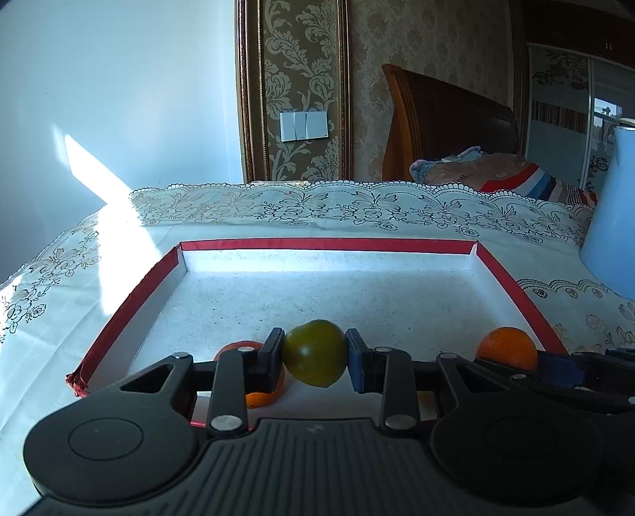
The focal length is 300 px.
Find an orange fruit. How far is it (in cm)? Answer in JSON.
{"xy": [506, 344], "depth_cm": 13.8}
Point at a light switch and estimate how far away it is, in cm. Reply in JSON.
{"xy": [316, 119], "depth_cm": 85.7}
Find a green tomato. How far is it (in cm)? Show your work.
Location: (314, 348)
Edge pixels: (314, 320), (314, 386)
Size in the image = 386 - 320 = 66 px
True size: about 3.1 cm
Depth = focal length * true size / size in the image = 300 * 3.1 / 66 = 14.1 cm
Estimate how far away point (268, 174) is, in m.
0.845
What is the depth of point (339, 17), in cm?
73.3
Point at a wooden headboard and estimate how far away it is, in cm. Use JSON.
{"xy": [439, 119], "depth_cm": 115.8}
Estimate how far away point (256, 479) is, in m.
0.043
